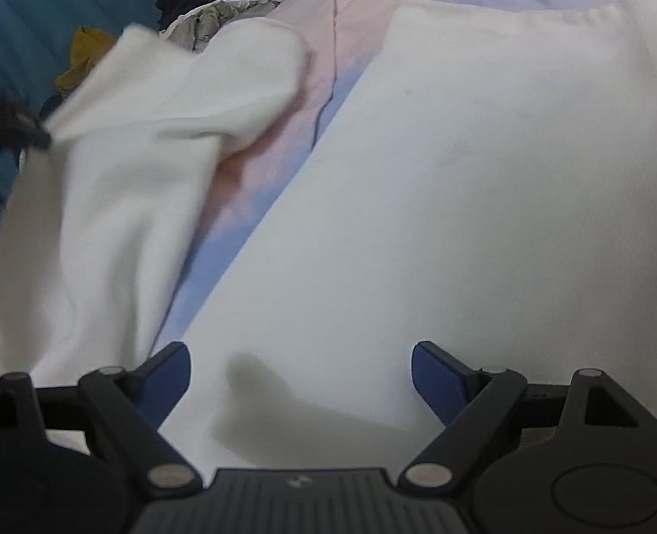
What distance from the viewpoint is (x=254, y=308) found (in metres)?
0.213

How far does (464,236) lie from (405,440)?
0.089 metres

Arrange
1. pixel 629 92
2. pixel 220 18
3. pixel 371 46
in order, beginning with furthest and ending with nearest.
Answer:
pixel 220 18 → pixel 371 46 → pixel 629 92

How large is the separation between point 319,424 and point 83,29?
4.201 ft

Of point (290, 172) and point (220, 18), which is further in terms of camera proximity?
point (220, 18)

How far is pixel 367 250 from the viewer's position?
20.4 centimetres

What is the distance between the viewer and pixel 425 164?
0.708 ft

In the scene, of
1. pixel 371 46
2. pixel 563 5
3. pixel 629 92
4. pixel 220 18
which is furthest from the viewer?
pixel 220 18

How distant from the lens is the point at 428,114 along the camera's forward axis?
232mm

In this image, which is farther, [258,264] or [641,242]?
[258,264]

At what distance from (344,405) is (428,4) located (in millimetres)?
269

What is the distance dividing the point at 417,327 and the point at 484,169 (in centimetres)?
8.3

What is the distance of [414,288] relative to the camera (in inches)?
7.23

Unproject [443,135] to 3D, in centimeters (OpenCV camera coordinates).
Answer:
(6.1, -6.8, 22.0)

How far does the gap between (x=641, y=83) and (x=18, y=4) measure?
155.6cm

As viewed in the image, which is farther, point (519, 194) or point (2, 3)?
point (2, 3)

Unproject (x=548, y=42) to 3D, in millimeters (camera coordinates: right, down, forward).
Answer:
(136, -133, 219)

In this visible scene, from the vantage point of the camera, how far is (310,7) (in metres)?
0.394

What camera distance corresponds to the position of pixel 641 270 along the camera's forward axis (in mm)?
131

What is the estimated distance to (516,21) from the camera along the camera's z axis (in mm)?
241

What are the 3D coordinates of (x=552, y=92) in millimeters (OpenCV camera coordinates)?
(120, -91, 199)

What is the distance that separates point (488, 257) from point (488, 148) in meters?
0.062

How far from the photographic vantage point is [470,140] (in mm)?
210
